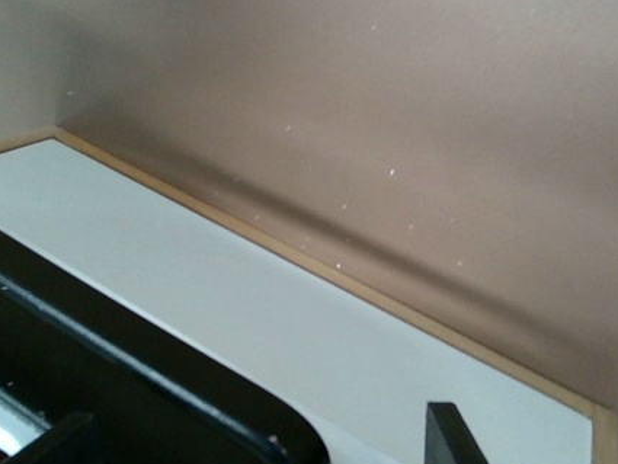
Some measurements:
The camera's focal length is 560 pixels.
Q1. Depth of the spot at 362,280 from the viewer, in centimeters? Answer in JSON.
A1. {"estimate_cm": 29}

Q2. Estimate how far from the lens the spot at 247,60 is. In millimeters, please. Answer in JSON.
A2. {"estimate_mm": 264}

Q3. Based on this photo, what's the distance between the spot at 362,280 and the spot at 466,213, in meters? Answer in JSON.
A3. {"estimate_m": 0.06}

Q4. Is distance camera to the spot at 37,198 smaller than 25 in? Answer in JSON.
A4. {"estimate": true}

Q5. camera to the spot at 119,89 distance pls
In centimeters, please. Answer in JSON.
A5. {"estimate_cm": 31}

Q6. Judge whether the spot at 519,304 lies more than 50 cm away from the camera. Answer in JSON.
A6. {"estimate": false}

